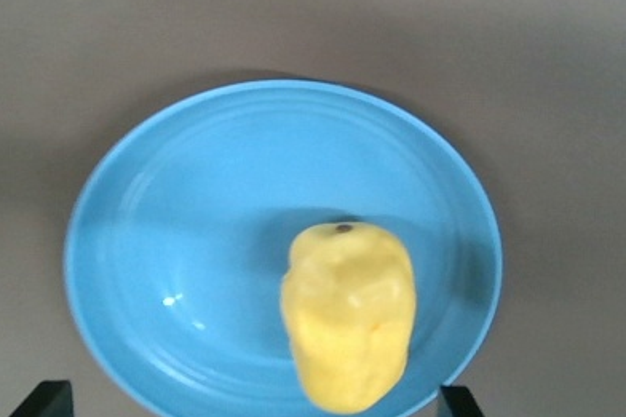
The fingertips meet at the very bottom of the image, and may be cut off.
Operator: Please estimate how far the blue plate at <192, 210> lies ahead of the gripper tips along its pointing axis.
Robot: 4.9 inches
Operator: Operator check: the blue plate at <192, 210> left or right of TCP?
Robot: left
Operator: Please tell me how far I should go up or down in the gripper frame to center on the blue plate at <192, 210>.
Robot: up by 1.1 inches
